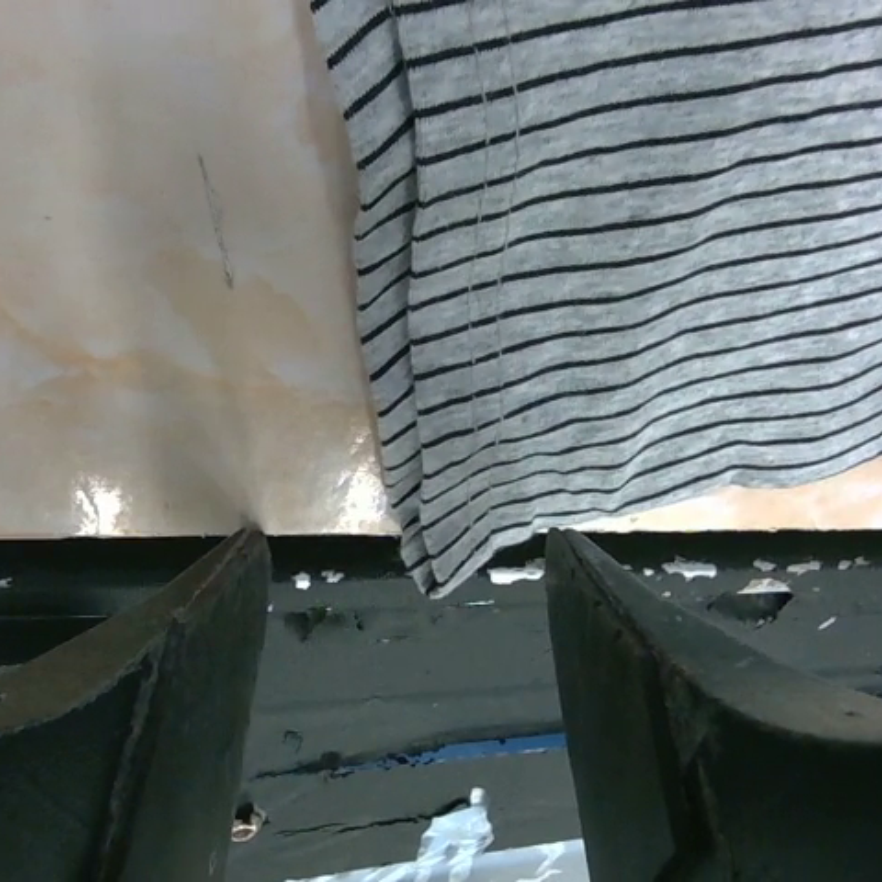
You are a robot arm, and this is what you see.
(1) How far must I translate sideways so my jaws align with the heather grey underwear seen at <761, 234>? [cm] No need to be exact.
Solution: 6 cm to the right
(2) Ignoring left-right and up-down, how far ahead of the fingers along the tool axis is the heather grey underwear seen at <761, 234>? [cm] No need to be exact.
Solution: 3 cm
